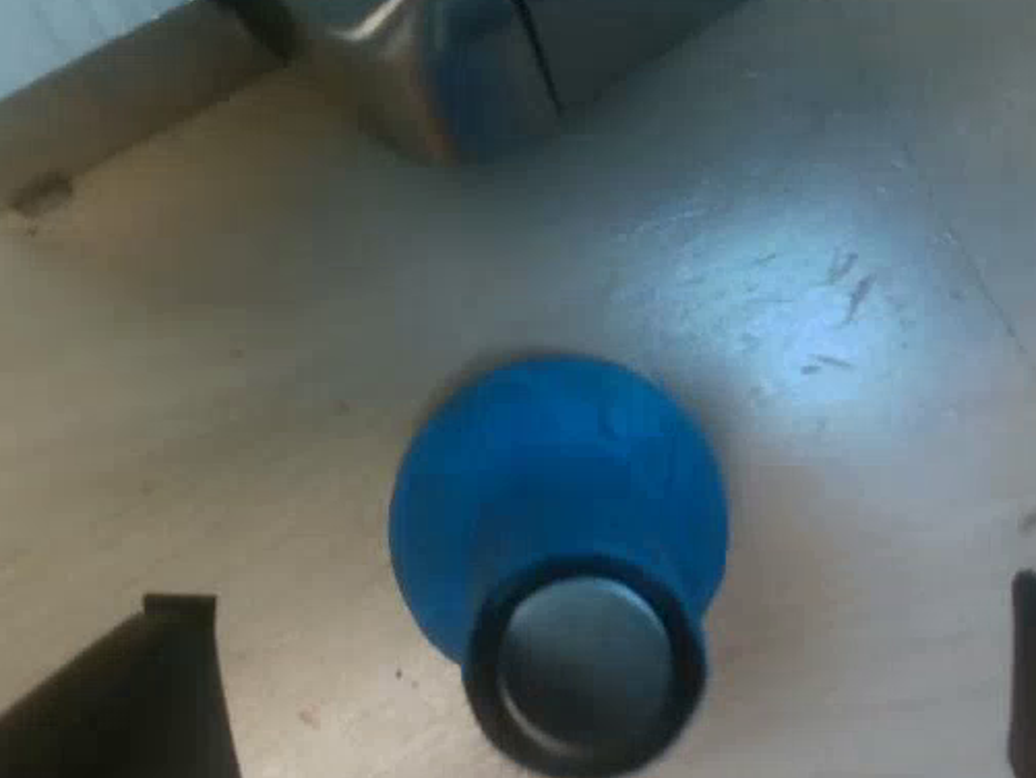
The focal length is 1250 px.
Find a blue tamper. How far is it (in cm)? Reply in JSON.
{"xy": [557, 510], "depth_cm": 14.8}
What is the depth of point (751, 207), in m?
0.19
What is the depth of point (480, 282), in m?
0.19
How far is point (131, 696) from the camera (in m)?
0.10
